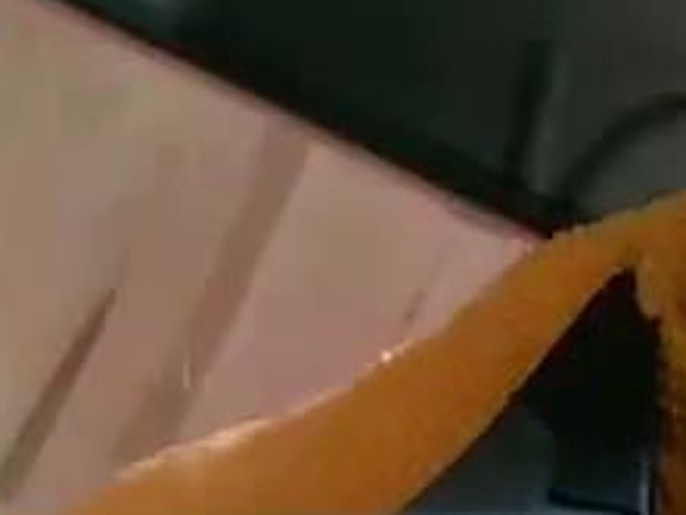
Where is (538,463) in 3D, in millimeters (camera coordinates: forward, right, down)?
(66, 13, 13)

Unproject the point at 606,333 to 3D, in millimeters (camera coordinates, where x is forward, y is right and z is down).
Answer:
(86, 23, 7)

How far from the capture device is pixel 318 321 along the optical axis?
9.62 inches

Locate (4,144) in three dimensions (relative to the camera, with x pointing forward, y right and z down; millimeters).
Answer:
(241, -71, -26)

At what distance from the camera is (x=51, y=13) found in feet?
0.83

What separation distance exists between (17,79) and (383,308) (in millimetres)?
97

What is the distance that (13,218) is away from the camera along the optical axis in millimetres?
236

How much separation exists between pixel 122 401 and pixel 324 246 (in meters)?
0.06

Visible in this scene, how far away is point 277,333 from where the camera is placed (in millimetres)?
241

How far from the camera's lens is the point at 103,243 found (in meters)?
0.24

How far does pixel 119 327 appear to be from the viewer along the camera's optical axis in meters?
0.23

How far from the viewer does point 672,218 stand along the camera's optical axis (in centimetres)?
9.5

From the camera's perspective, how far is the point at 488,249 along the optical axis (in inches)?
10.27

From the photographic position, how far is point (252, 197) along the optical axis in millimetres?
250
